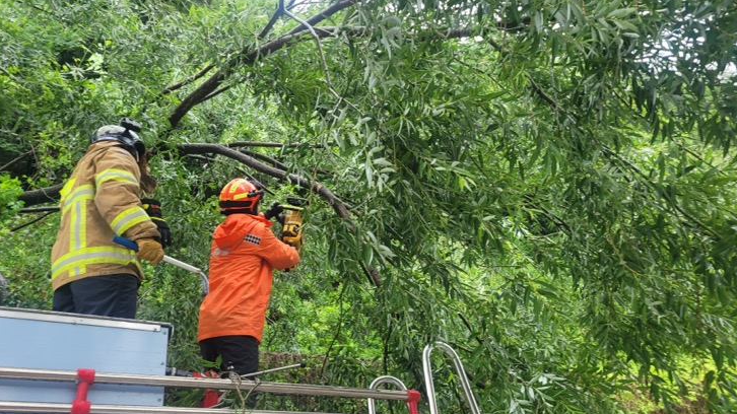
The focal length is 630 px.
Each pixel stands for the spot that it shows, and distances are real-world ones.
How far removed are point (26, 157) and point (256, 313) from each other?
14.5 feet

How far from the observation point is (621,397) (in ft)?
13.0

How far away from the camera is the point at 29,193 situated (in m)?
5.60

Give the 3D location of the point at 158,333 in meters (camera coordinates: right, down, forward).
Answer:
(-0.80, 0.48, 2.38)

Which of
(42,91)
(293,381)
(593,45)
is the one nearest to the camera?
(593,45)

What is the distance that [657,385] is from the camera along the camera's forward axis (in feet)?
11.1

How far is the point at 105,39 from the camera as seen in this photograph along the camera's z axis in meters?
5.76

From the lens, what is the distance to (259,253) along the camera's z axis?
4.10 meters

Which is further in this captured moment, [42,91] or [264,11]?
[264,11]

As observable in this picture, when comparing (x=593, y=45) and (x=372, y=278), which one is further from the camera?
(x=372, y=278)

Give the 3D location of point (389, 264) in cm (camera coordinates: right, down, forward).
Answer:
(12, 34, 371)

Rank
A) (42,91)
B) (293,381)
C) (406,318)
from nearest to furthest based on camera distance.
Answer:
1. (406,318)
2. (42,91)
3. (293,381)

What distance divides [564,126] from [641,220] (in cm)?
67

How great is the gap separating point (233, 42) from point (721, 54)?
3.14 meters

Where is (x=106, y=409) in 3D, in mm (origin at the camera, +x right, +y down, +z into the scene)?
(-855, 660, 2021)

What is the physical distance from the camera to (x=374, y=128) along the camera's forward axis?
10.6 ft

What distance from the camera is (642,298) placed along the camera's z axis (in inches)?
130

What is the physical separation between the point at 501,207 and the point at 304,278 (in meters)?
3.25

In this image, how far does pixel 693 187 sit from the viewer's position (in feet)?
10.8

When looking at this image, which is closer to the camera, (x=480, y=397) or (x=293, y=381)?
(x=480, y=397)

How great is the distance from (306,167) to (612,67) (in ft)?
5.81

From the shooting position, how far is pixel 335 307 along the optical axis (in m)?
7.19

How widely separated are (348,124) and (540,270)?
82.2 inches
